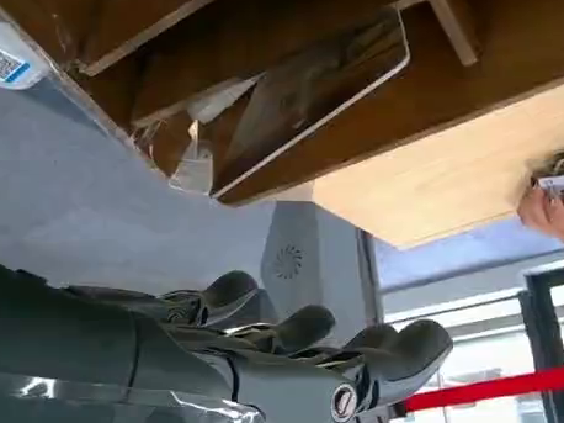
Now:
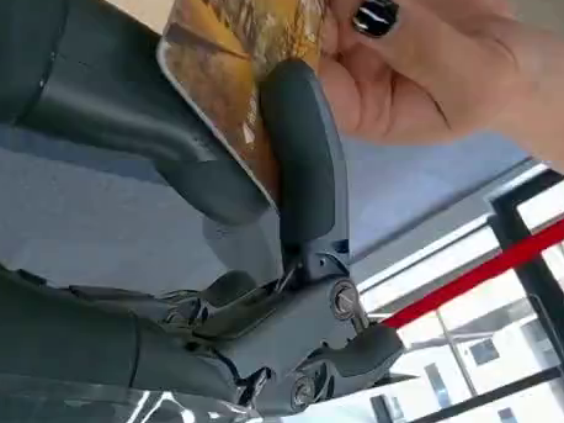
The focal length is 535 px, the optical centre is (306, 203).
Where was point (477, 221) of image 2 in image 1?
[507, 292]
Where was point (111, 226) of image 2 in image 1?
[159, 212]
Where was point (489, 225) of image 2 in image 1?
[517, 297]
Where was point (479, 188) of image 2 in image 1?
[519, 260]
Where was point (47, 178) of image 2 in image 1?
[116, 158]
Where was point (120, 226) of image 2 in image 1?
[167, 214]
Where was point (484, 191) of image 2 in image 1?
[523, 265]
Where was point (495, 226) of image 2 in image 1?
[523, 300]
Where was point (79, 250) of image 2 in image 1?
[122, 226]
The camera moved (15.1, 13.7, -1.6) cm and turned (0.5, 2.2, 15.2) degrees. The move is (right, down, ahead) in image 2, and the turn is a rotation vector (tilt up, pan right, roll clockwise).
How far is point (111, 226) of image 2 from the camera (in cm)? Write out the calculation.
In image 1: (159, 212)
Lens distortion: small
Corrected for the turn = (159, 212) rotated by (-0.5, -2.2, -15.2) degrees = (145, 258)
Parallax in x = 145 - 111 = 34 px
Pixels from centre = 145 - 306 = -161 px
Depth = (focal length · move right - pixels from centre · move ahead) / parallax = (535 · 15.1 - (-161) · (-1.6)) / 34 = (8078.5 - 257.6) / 34 = 7820.9 / 34 = 230.0 cm
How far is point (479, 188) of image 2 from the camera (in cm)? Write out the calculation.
In image 1: (519, 260)
Lens distortion: small
Corrected for the turn = (519, 260) rotated by (-0.5, -2.2, -15.2) degrees = (504, 209)
Parallax in x = 504 - 479 = 25 px
Pixels from centre = 504 - 306 = 198 px
Depth = (focal length · move right - pixels from centre · move ahead) / parallax = (535 · 15.1 - 198 · (-1.6)) / 25 = (8078.5 - (-316.8)) / 25 = 8395.3 / 25 = 335.8 cm
